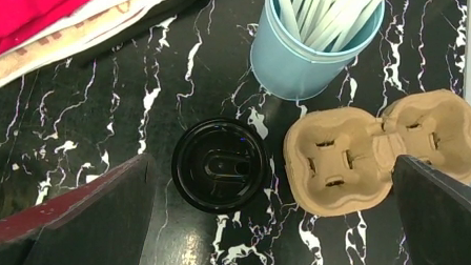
Operator: In the camera's view, which way, right or left, should the lid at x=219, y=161 be pushed to move it toward the gripper?
Robot: right
Operator: If the next step is grabbing the lid, which way, left or right in the camera image, should the gripper head?
Robot: left
